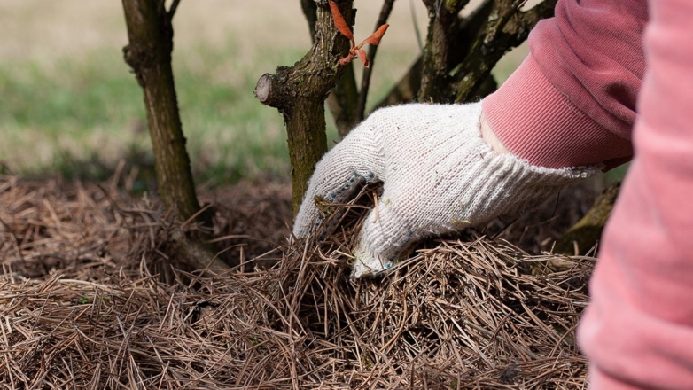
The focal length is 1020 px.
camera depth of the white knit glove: 631 millimetres
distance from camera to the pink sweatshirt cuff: 606 millimetres
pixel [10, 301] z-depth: 719 millimetres
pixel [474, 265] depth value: 655 millimetres
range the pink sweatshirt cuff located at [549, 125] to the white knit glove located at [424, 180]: 84 millimetres
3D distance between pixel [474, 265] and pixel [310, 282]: 108 millimetres
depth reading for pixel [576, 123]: 604 millimetres
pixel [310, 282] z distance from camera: 672 millimetres
